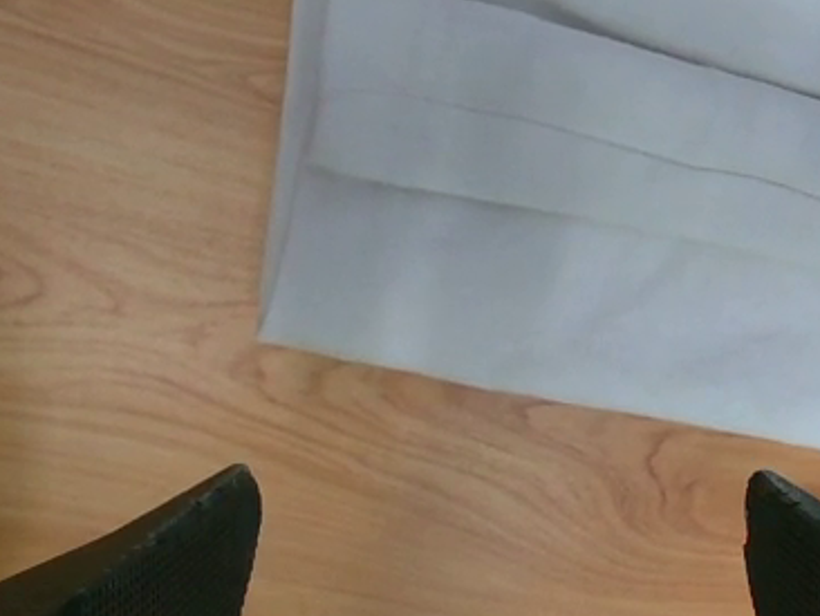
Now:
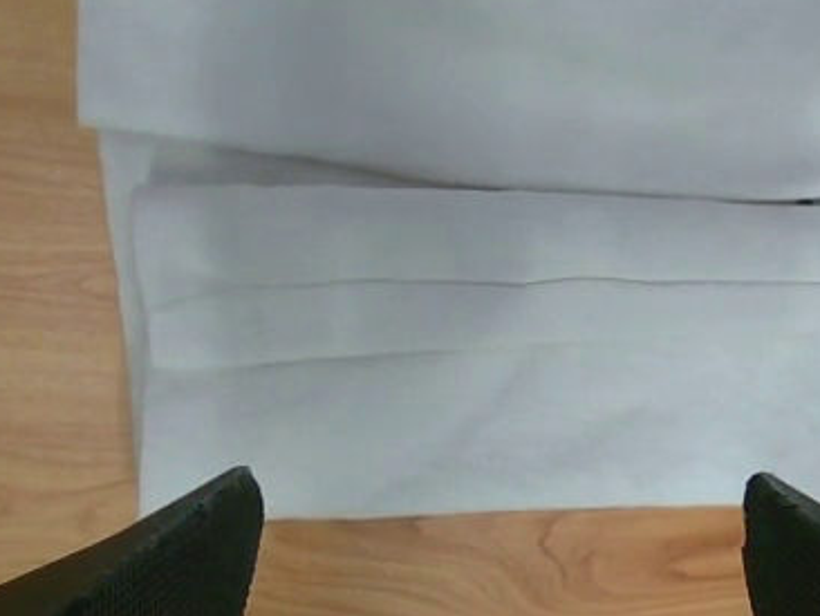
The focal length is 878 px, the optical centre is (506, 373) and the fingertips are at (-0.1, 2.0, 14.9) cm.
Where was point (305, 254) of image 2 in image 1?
[484, 78]
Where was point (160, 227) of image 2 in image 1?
[355, 12]
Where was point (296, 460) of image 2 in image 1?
[427, 306]
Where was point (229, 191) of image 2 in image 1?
out of view
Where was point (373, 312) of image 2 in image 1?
[537, 160]
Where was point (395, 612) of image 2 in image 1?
[483, 503]
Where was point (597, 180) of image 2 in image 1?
[789, 73]
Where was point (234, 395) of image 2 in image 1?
[381, 218]
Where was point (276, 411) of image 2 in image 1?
[420, 246]
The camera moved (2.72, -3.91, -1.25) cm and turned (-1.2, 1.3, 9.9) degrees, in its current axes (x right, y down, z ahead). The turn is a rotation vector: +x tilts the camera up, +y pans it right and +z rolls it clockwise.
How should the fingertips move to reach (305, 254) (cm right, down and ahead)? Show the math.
Same point in image 1: (484, 78)
Lens distortion: small
With the camera's turn undone = (484, 78) rotated by (1.2, -1.3, -9.9) degrees = (411, 67)
Parallax in y = 67 - 254 = -187 px
Pixels from centre = 67 - 373 = -306 px
Depth = (focal length * move down - pixels from centre * move ahead) / parallax = (878 * (-3.91) - (-306) * (-1.25)) / (-187) = (-3432.98 - 382.5) / (-187) = -3815.48 / (-187) = 20.4 cm
Right of the camera = (x - centre x) * depth / focal length = (305 - 506) * 20.4 / 878 = -4.7 cm
Down from the camera = (y - centre y) * depth / focal length = (254 - 373) * 20.4 / 878 = -2.8 cm
Offset = (right, down, depth) - fingertips = (-4.7, -2.8, 20.4) - (-0.1, 2.0, 14.9) = (-4.6, -4.8, 5.5) cm
If I closed now, would that point be between the fingertips? no
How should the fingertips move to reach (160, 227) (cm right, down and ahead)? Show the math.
Same point in image 1: (355, 12)
Lens distortion: small
With the camera's turn undone = (355, 12) rotated by (1.2, -1.3, -9.9) degrees = (271, 22)
Parallax in y = 22 - 227 = -205 px
Pixels from centre = 22 - 373 = -351 px
Depth = (focal length * move down - pixels from centre * move ahead) / parallax = (878 * (-3.91) - (-351) * (-1.25)) / (-205) = (-3432.98 - 438.75) / (-205) = -3871.73 / (-205) = 18.9 cm
Right of the camera = (x - centre x) * depth / focal length = (160 - 506) * 18.9 / 878 = -7.4 cm
Down from the camera = (y - centre y) * depth / focal length = (227 - 373) * 18.9 / 878 = -3.1 cm
Offset = (right, down, depth) - fingertips = (-7.4, -3.1, 18.9) - (-0.1, 2.0, 14.9) = (-7.3, -5.1, 4.0) cm
If I closed now, would that point be between the fingertips? no
